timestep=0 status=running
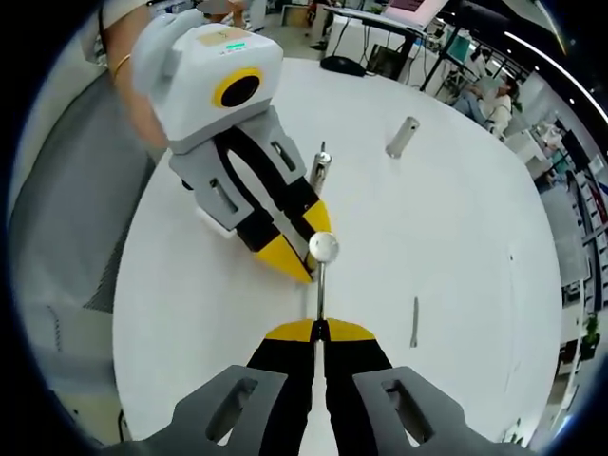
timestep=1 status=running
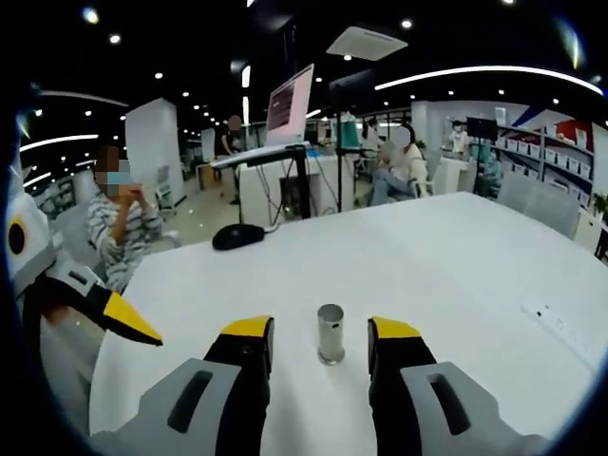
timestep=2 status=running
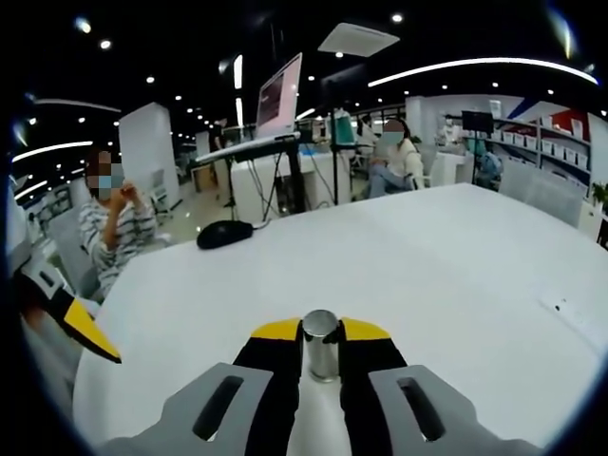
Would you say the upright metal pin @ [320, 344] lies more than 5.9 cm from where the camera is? yes
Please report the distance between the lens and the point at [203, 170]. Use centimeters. 413
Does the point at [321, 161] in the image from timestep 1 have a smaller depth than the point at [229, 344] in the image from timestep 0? no
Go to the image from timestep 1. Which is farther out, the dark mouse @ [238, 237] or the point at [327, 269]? dark mouse @ [238, 237]
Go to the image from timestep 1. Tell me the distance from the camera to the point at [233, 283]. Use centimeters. 27
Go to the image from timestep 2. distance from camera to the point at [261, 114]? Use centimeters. 63
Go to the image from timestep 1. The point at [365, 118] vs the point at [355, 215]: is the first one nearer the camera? no
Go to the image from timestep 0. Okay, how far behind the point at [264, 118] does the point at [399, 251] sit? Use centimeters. 7
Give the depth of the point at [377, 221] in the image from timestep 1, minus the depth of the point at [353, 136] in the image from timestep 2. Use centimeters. -112
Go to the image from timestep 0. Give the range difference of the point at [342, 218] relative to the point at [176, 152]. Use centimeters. 11
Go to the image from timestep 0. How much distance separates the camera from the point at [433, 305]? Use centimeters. 18
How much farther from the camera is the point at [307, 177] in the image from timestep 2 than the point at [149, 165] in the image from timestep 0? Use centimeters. 176
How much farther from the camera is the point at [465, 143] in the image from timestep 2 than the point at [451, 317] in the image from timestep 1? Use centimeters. 272
